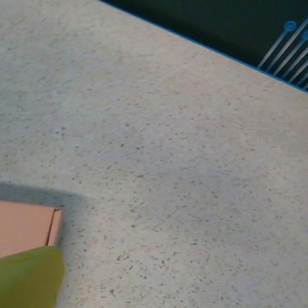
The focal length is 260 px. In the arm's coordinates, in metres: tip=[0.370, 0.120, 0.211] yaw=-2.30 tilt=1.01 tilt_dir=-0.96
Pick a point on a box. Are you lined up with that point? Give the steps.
Box: at (10, 229)
Going straight down, the gripper lands at: (119, 290)
Gap right in the image: about -0.100 m
Gap up in the image: about 0.041 m
Image right, in the arm's axes = (cos(yaw), sin(yaw)) = (cos(-2.30), sin(-2.30)) = (-0.666, -0.746)
Image up, in the arm's axes = (-sin(yaw), cos(yaw)) = (0.746, -0.666)
Move = gap right * image right + gap up * image up = -0.100 * (-0.666, -0.746) + 0.041 * (0.746, -0.666) = (0.097, 0.047) m
Goal = tip + move = (0.370, 0.120) + (0.097, 0.047) = (0.467, 0.167) m
Length of the move = sqrt(0.097^2 + 0.047^2) = 0.108 m
Lined up (within 0.02 m)? 0.108 >= 0.02, so no
